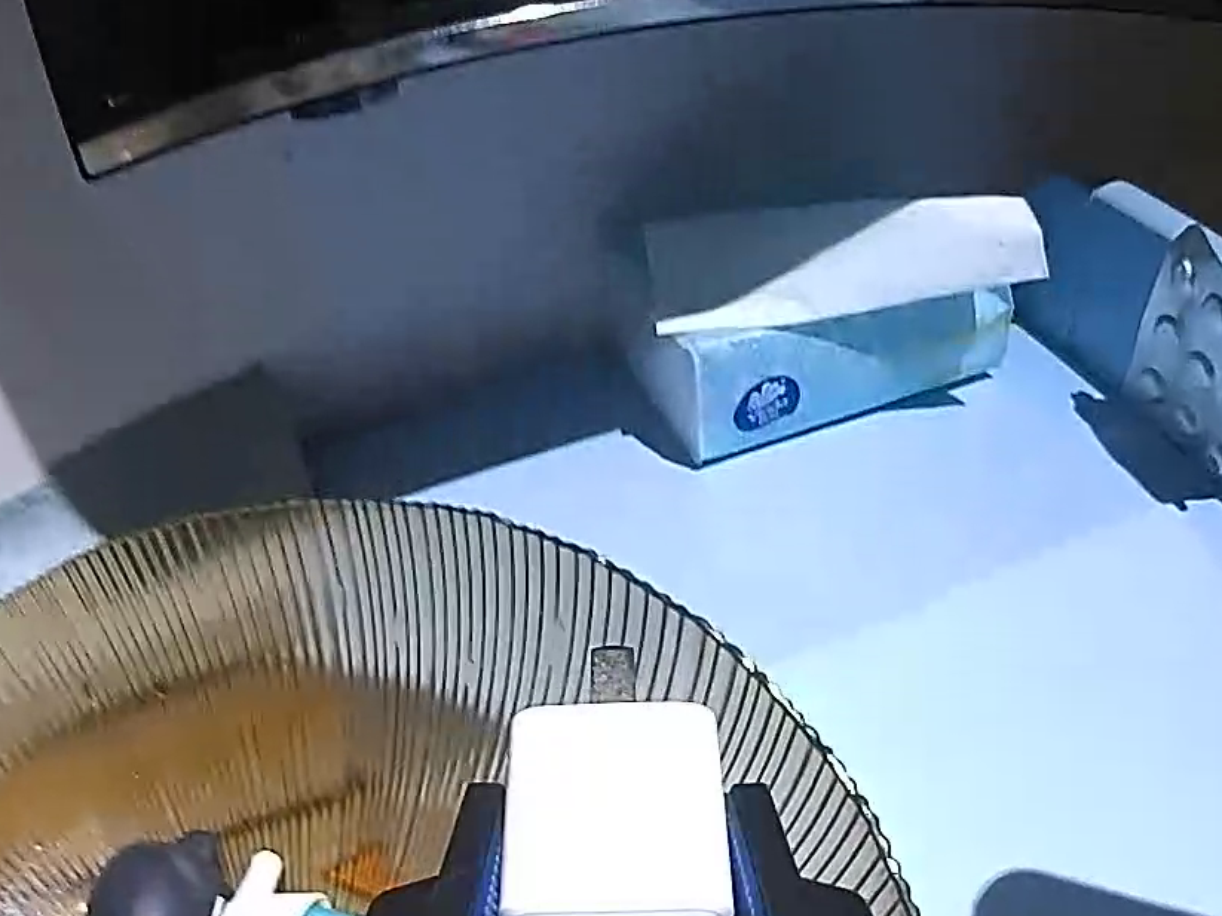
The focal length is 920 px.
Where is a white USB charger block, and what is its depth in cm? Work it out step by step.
Pixel: (615, 888)
Edges: (504, 843), (726, 843)
Apparent size = 726 - 504 = 222 px
Actual size ≈ 2.5 cm
Distance = focal length * actual size / apparent size = 920 * 2.5 / 222 = 10.4 cm
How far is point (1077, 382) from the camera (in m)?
0.330
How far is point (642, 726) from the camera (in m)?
0.111
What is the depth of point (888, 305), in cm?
28.2
